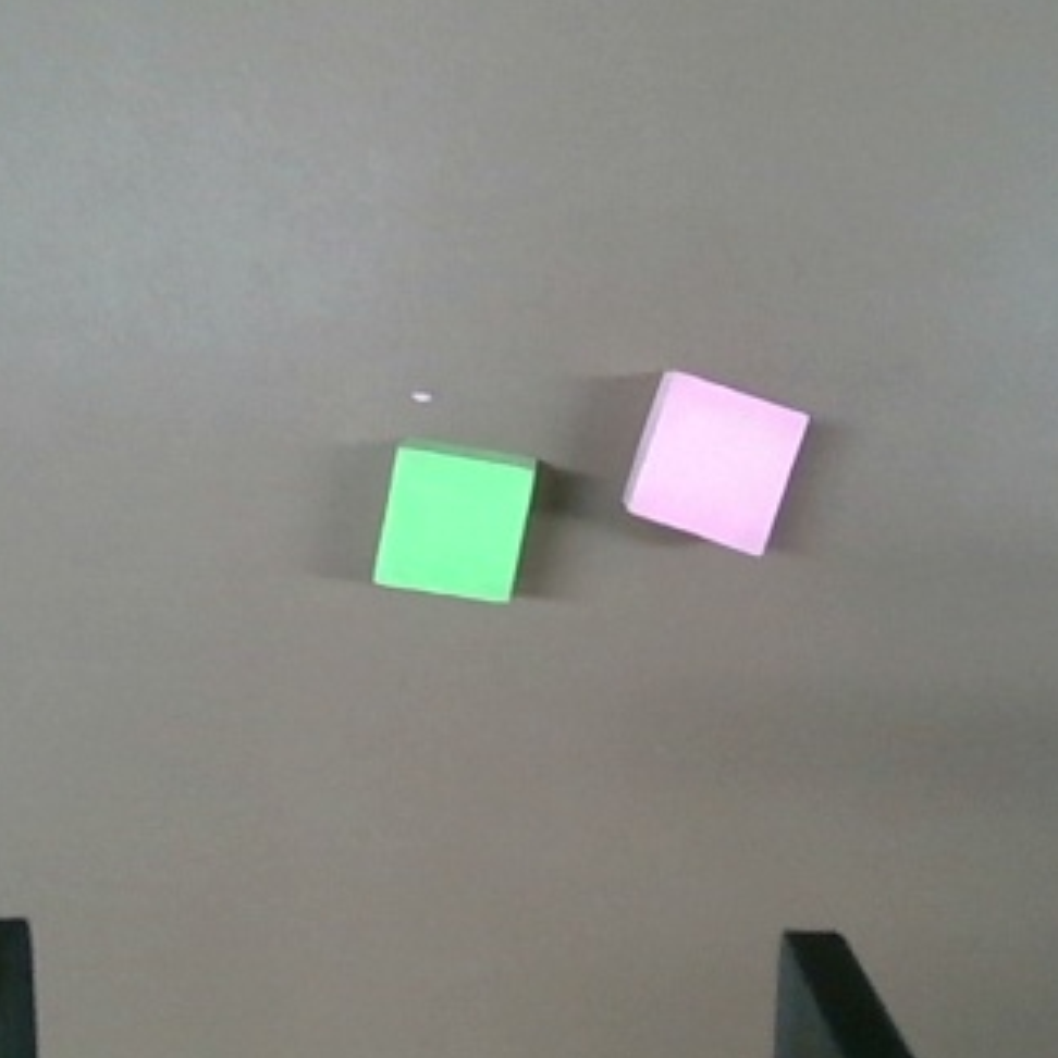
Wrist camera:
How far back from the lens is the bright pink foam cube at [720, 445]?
53cm.
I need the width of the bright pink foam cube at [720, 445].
6cm.
